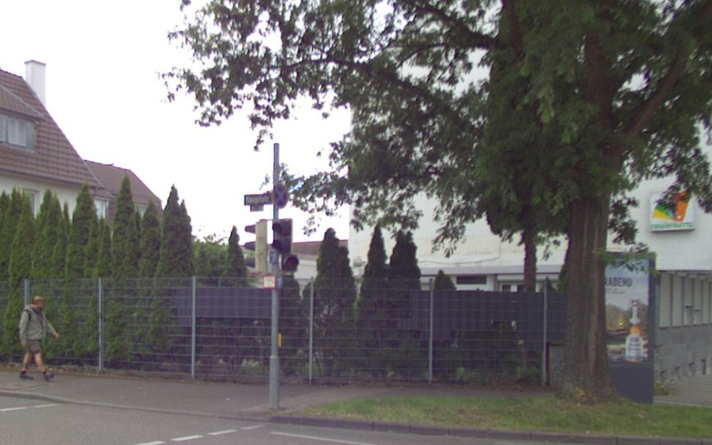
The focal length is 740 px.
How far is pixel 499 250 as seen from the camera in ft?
80.3

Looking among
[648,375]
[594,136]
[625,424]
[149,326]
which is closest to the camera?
[625,424]

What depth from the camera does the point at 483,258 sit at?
24.8 m

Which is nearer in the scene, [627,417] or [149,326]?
[627,417]

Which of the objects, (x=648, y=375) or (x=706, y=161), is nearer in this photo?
(x=648, y=375)

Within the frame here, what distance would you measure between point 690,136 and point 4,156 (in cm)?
2113

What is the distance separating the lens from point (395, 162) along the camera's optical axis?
14.6 metres

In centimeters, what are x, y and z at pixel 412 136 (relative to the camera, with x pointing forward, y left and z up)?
(1285, -89, 136)

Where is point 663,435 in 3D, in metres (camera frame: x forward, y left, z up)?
(9.92, -3.82, -2.64)

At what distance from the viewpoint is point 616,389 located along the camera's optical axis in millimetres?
11566

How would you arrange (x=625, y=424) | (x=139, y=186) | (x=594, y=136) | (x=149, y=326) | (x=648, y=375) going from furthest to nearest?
(x=139, y=186), (x=149, y=326), (x=648, y=375), (x=594, y=136), (x=625, y=424)

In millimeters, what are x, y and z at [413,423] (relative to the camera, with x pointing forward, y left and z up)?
(10321, -786, -2724)

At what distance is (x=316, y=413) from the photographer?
10870 mm

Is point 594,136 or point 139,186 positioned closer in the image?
point 594,136

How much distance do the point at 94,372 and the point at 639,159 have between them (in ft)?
37.9

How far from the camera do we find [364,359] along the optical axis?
1532 centimetres

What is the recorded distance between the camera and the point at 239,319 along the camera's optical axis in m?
15.5

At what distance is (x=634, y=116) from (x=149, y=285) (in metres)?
9.71

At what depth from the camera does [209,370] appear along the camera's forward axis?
50.6 ft

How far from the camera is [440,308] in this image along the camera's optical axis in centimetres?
1569

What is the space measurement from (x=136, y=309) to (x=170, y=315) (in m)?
0.93

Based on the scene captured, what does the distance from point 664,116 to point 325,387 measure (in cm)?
751

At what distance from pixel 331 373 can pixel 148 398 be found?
13.6ft
